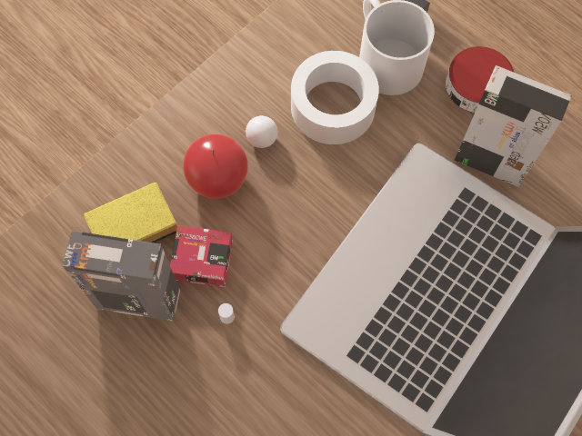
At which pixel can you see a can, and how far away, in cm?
(473,74), 108.9 cm

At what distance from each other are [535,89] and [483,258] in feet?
0.720

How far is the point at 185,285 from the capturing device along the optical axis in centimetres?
102.1

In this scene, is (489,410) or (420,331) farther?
(420,331)

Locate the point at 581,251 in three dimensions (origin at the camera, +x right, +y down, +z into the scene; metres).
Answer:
(0.334, 0.038, 0.966)

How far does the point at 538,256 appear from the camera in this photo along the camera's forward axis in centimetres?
102.1

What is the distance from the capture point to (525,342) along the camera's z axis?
92.5 cm

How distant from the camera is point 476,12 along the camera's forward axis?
1979 mm

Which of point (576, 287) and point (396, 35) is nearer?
point (576, 287)

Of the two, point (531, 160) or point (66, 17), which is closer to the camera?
point (531, 160)

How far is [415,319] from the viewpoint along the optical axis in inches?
39.13

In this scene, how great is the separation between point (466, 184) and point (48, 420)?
575 millimetres

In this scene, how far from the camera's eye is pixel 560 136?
3.598ft

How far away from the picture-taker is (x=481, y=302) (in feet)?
3.289

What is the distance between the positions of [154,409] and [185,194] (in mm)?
269

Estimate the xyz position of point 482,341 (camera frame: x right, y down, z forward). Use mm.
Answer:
(224, 144, 985)

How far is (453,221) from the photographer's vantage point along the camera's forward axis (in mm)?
1039

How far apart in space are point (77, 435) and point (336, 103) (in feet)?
1.724
